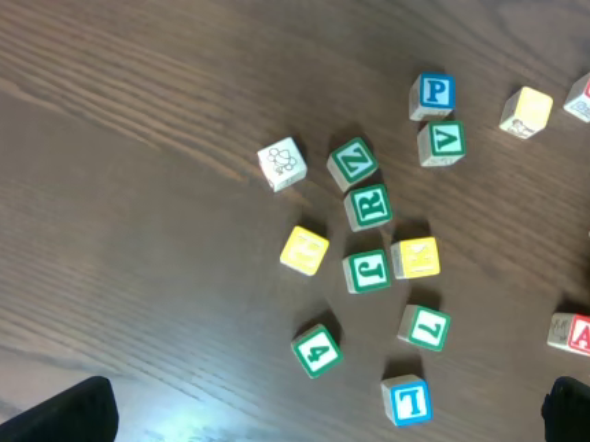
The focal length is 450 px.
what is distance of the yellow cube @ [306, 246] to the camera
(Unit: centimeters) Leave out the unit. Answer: 35.1
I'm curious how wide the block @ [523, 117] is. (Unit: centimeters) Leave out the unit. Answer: 3.8
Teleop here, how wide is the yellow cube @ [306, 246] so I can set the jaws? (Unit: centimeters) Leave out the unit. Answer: 3.0
